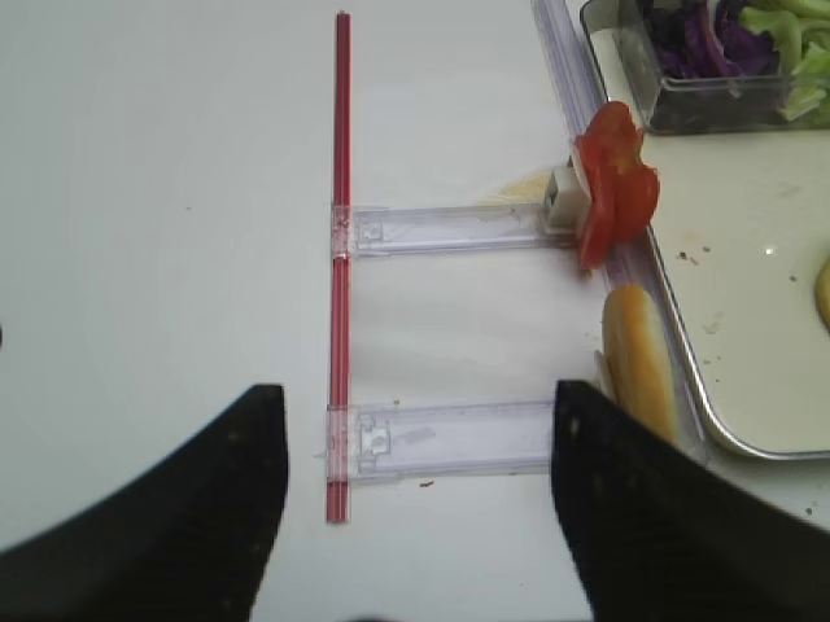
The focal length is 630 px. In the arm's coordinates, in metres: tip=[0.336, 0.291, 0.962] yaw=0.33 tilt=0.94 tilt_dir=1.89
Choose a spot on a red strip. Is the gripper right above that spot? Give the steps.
Red strip: pixel (341, 271)
Going straight down, the gripper lands at: (411, 584)
Offset right in the picture ≈ -0.041 m
Offset up in the picture ≈ 0.174 m
Picture right, in the arm's axes = (cos(yaw), sin(yaw)) = (cos(0.33), sin(0.33)) = (0.946, 0.324)
Picture up, in the arm's axes = (-sin(yaw), cos(yaw)) = (-0.324, 0.946)
Move = offset right × picture right + offset up × picture up = -0.041 × (0.946, 0.324) + 0.174 × (-0.324, 0.946) = (-0.095, 0.151) m
Target = tip + move = (0.336, 0.291) + (-0.095, 0.151) = (0.241, 0.442) m
Distance to move = √((-0.095)² + 0.151²) = 0.178 m
Lined up (within 0.02 m)? 0.178 ≥ 0.02, so no
